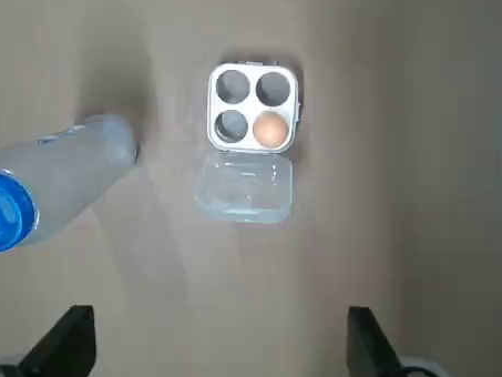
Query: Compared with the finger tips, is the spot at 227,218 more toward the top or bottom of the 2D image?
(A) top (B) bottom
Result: (A)
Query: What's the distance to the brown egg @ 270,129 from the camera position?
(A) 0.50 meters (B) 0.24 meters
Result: (A)
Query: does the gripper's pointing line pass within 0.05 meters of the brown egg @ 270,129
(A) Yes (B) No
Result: (B)
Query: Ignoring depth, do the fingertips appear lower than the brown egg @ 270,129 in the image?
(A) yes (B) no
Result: (A)
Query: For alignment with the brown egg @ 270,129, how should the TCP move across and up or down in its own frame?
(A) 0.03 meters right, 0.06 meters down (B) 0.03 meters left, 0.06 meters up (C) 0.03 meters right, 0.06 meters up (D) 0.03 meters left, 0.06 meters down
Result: (C)
